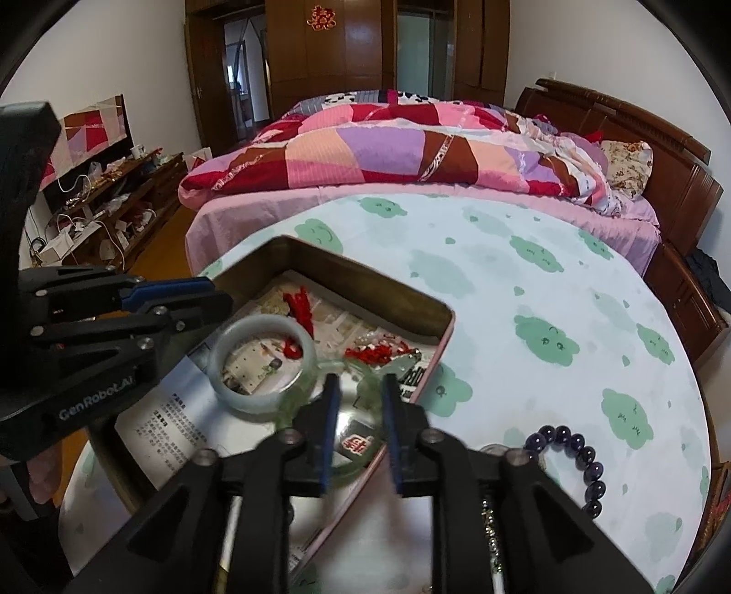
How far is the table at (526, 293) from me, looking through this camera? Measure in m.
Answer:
around 0.225 m
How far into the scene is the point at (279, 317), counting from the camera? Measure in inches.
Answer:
around 7.4 in
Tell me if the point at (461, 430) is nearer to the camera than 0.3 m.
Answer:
yes
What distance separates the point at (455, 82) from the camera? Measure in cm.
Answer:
around 207.6 cm
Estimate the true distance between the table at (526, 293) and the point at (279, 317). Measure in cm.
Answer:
around 21.4 cm
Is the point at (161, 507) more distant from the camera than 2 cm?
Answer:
yes
